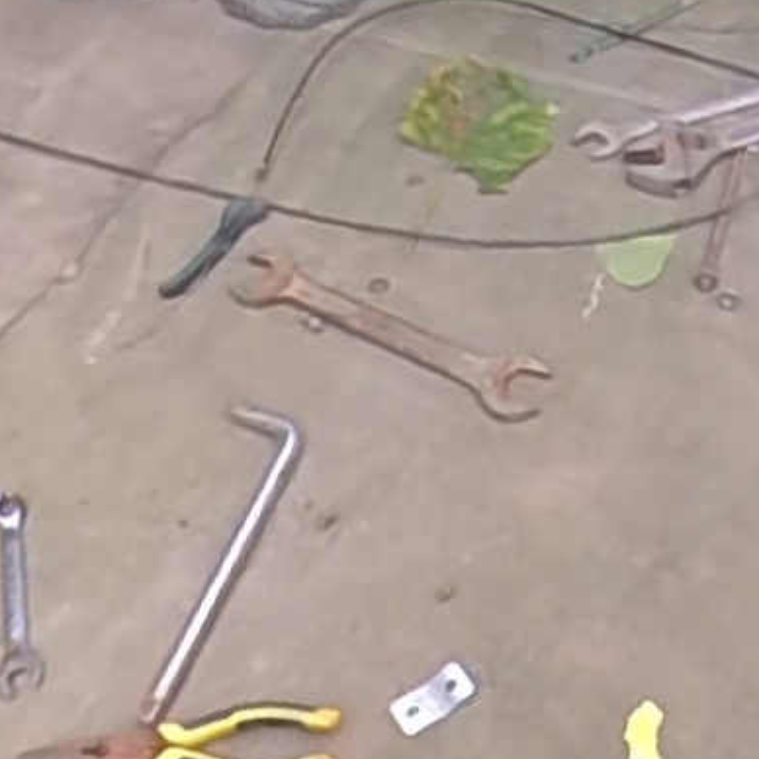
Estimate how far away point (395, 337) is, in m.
1.038
